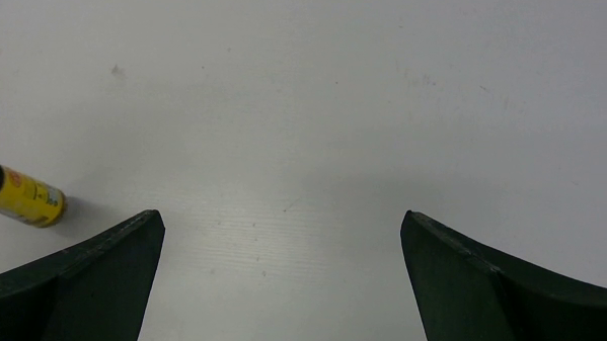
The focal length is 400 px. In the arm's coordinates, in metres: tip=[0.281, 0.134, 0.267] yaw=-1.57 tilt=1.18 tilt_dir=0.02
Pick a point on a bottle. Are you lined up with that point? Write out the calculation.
Bottle: at (0, 189)
Spot straight below the gripper: (299, 268)
Offset right in the image ~ -0.252 m
Offset up in the image ~ 0.059 m
Image right, in the arm's axes = (cos(yaw), sin(yaw)) = (cos(-1.57), sin(-1.57)) = (0.001, -1.000)
Image up, in the arm's axes = (-sin(yaw), cos(yaw)) = (1.000, 0.001)
Move = offset right * image right + offset up * image up = -0.252 * (0.001, -1.000) + 0.059 * (1.000, 0.001) = (0.059, 0.252) m
Goal = tip + move = (0.281, 0.134) + (0.059, 0.252) = (0.340, 0.386) m
Length of the move = sqrt(0.059**2 + 0.252**2) = 0.259 m
Lined up (within 0.02 m)? 0.259 >= 0.02, so no
